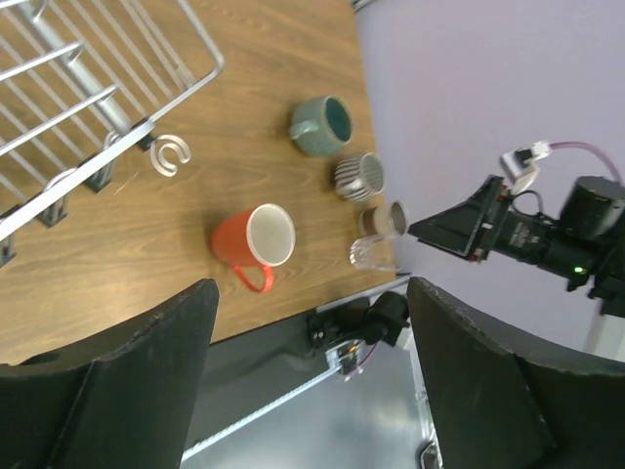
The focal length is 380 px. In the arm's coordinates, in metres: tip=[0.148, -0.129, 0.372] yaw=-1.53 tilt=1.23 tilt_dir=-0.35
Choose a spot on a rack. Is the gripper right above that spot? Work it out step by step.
Rack: at (65, 48)
Going straight down, the gripper lands at: (51, 297)
Offset right in the image: about -0.059 m, ignoring height (the point only appears right of the landing spot because of the viewpoint)
Offset up in the image: about 0.152 m
Image right, in the arm's axes = (cos(yaw), sin(yaw)) = (cos(-1.53), sin(-1.53)) = (0.041, -0.999)
Image up, in the arm's axes = (-sin(yaw), cos(yaw)) = (0.999, 0.041)
Move = offset right * image right + offset up * image up = -0.059 * (0.041, -0.999) + 0.152 * (0.999, 0.041) = (0.149, 0.065) m
New position = tip + move = (0.148, -0.129) + (0.149, 0.065) = (0.297, -0.064) m
Distance to move = sqrt(0.149^2 + 0.065^2) = 0.163 m
Lined up (within 0.02 m)? 0.163 >= 0.02, so no
